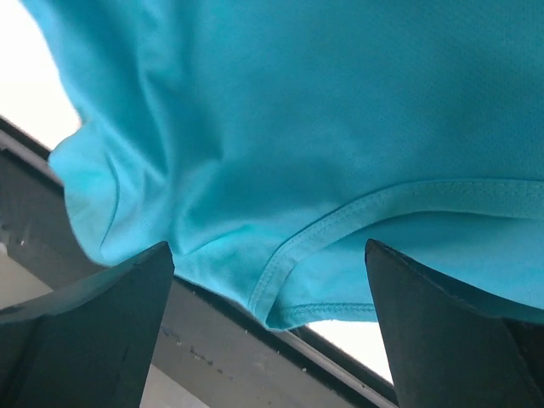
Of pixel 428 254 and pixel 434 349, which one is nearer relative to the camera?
pixel 434 349

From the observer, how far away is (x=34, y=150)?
0.236 metres

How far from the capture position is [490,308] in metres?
0.075

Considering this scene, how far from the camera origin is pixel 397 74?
124mm

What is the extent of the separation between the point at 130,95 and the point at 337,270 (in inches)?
5.51

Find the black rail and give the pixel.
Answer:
(212, 340)

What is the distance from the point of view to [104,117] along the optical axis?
170 millimetres

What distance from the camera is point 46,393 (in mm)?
70

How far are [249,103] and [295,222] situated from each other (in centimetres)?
6.1

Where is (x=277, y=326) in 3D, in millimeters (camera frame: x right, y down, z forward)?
(3, 76, 210)

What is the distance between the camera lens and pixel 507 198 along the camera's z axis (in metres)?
0.124

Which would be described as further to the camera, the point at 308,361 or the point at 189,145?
the point at 308,361

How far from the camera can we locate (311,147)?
149 millimetres

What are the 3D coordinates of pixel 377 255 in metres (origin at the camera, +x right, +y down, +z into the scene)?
(0.042, 0.020, 0.135)

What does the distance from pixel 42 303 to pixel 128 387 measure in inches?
1.61

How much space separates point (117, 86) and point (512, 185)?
0.178 m

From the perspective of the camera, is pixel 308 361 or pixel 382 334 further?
pixel 308 361

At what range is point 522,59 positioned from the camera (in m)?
0.108
